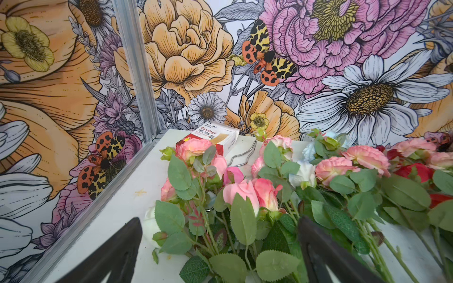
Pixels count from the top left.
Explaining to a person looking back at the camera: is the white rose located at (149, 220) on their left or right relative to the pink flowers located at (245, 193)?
right
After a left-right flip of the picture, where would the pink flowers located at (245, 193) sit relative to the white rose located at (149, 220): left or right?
left
